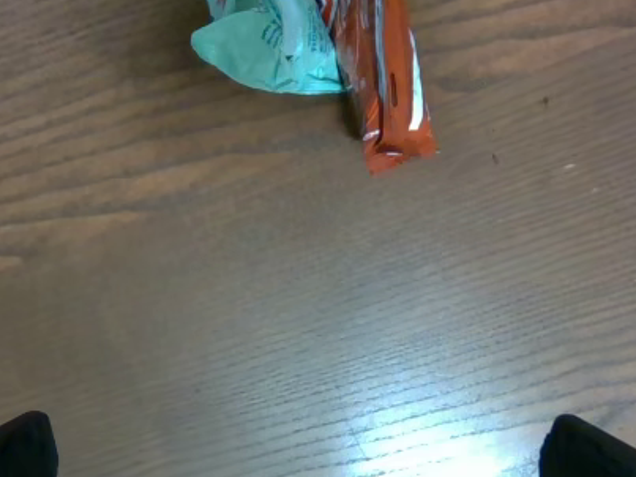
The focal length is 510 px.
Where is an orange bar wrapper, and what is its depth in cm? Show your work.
Pixel: (382, 92)
Edge pixels: (342, 75), (416, 52)
Size in pixels = √((416 - 342)² + (75 - 52)²) = 77 px
Real size ≈ 3.5 cm
Depth = focal length × real size / size in pixels = 510 × 3.5 / 77 = 23.2 cm
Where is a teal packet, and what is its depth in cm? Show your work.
Pixel: (264, 41)
Edge pixels: (193, 35), (329, 35)
Size in pixels = 329 - 193 = 136 px
Real size ≈ 6.4 cm
Depth = focal length × real size / size in pixels = 510 × 6.4 / 136 = 24.0 cm
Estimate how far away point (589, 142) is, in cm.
25.9
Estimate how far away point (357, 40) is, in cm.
23.5
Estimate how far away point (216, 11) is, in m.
0.250
